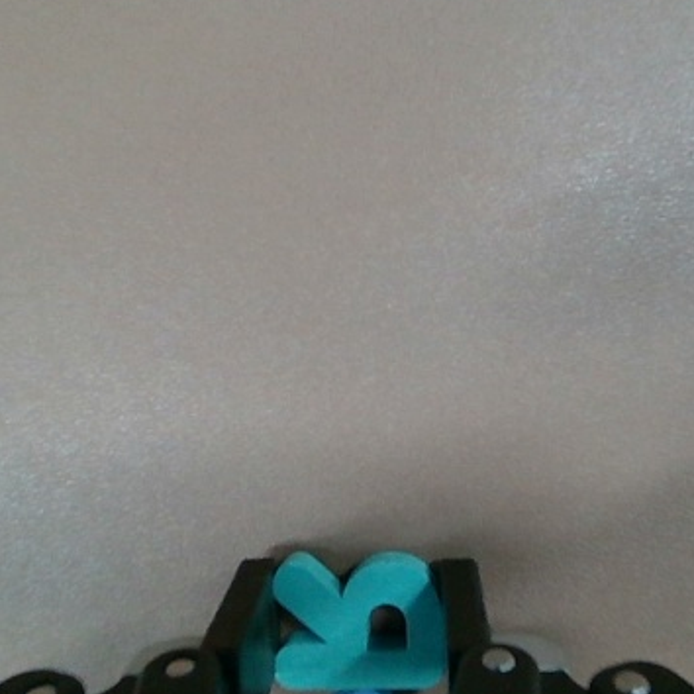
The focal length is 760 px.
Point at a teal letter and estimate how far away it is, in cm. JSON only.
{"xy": [353, 622], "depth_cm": 15.2}
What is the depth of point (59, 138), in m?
0.168
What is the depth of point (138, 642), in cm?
16.3
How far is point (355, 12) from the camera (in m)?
0.164
